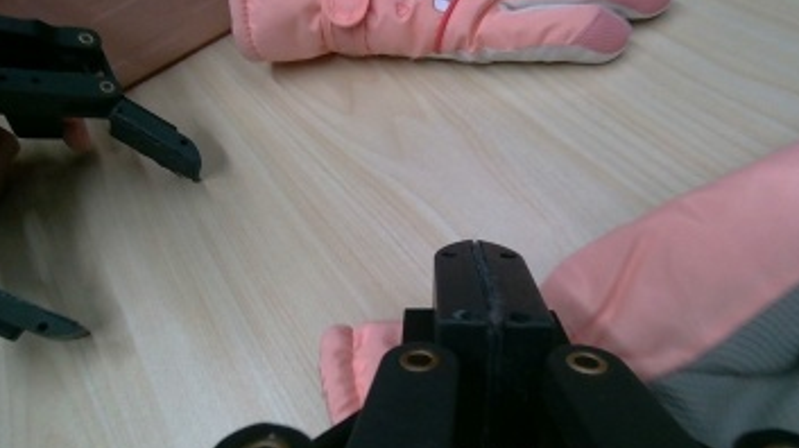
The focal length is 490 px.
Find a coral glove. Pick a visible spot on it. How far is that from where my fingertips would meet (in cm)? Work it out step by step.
Where the fingertips would meet: at (463, 282), depth ≈ 11.2 cm
Coral glove: at (469, 16), depth ≈ 21.1 cm
Forward = object depth − fingertip depth = 21.1 − 11.2 = 9.9 cm
Right of the fingertips ≈ 1.1 cm
Down from the fingertips ≈ -10.7 cm
Total distance = √(forward² + right² + down²) = √(9.9² + 1.1² + (-10.7)²) = 14.6 cm
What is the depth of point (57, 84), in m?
0.193
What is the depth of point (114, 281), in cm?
21.1
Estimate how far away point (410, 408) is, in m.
0.063
